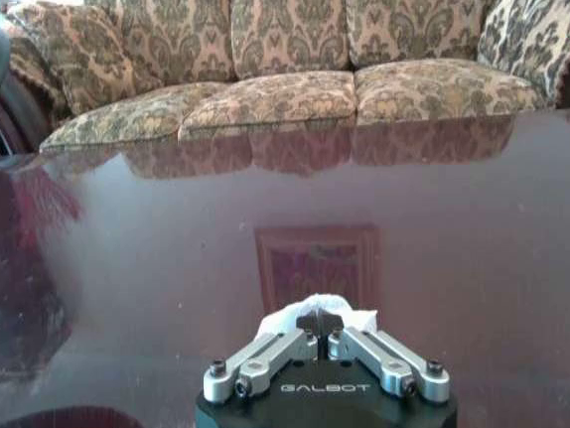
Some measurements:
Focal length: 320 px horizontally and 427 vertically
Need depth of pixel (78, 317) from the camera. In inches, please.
~12in.
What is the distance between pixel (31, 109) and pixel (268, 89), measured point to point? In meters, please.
~0.85m.
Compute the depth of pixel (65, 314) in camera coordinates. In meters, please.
~0.30m.
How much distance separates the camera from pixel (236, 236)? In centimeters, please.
~37cm.
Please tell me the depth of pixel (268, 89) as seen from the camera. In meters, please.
~1.10m.
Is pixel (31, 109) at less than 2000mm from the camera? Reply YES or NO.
YES.
